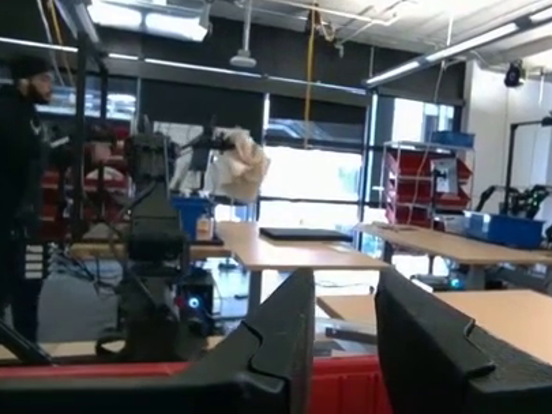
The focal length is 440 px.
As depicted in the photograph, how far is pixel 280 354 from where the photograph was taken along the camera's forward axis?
0.07 metres

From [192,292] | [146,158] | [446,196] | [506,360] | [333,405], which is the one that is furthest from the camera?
[446,196]

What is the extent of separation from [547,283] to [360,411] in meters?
3.12

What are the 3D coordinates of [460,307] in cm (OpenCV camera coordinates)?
(48.5, 26.3, 113.7)

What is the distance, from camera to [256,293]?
3.30m

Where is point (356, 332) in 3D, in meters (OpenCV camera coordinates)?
(0.119, 0.185, 0.648)

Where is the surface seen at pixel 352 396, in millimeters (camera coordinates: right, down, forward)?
(66, 163, 376)

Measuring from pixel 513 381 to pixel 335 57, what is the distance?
17.120 ft

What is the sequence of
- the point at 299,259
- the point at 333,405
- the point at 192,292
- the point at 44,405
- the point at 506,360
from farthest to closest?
1. the point at 192,292
2. the point at 299,259
3. the point at 333,405
4. the point at 506,360
5. the point at 44,405

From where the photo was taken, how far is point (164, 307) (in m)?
0.56

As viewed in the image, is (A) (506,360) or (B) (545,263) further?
(B) (545,263)

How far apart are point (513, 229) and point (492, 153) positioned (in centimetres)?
228.1

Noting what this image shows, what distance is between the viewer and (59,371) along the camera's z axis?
1.177ft

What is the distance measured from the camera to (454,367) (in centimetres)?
6.0

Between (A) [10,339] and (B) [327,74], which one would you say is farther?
(B) [327,74]

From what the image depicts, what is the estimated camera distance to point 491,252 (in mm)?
2667

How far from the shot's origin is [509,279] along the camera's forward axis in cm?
295.0

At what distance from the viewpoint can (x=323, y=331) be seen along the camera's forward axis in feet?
2.18

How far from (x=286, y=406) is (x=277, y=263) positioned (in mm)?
1994

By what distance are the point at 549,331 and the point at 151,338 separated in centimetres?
87.5

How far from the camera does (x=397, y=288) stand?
9.1 centimetres

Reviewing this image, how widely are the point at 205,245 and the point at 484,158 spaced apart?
3756mm

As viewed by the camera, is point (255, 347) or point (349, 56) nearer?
point (255, 347)
